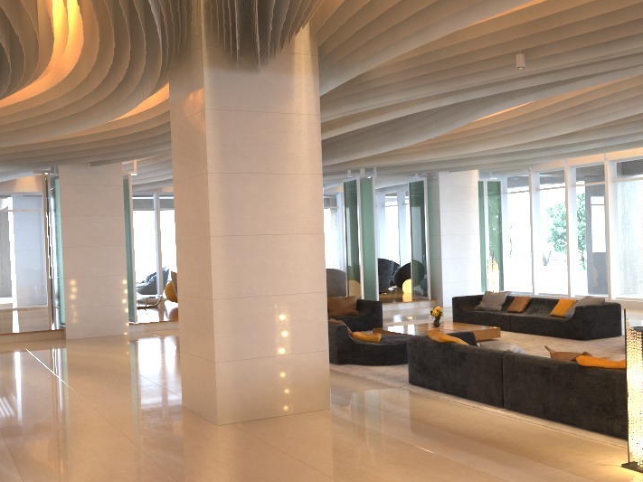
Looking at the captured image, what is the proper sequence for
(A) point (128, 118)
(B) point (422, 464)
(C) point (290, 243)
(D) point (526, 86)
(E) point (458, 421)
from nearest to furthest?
(B) point (422, 464) < (E) point (458, 421) < (C) point (290, 243) < (D) point (526, 86) < (A) point (128, 118)

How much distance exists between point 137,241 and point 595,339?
15810mm

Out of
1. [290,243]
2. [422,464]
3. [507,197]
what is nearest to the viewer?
[422,464]

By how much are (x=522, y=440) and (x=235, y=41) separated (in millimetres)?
4741

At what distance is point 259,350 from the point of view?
26.9 ft

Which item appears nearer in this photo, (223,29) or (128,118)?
(223,29)

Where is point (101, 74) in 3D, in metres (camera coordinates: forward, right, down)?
(9.62, -2.54, -1.93)

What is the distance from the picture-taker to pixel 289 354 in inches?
329

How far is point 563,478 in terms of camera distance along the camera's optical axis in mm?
5656

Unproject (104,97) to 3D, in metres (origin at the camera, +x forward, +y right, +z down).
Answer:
(10.26, -2.68, -1.78)

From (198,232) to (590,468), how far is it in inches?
177

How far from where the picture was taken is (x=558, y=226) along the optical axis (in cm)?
2042

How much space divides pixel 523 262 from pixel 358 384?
1293 cm

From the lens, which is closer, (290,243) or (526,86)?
(290,243)

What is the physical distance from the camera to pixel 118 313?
1711 centimetres

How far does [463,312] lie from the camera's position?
15.8 meters

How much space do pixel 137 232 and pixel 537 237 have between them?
39.4 ft

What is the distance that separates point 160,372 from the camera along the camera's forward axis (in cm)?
1171

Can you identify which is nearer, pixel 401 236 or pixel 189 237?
pixel 189 237

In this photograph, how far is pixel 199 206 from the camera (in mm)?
8293

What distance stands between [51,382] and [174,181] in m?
3.96

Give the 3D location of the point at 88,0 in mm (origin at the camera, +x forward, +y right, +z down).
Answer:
(9386, -2624, -2716)

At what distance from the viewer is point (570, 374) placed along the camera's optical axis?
7.10 metres
